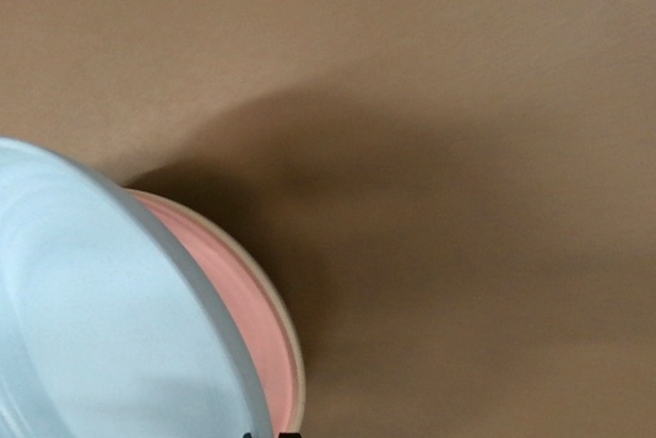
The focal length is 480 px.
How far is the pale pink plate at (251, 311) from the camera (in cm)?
23.6
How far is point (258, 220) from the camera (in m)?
0.251
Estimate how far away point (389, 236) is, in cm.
22.9
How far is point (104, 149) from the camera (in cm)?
26.9
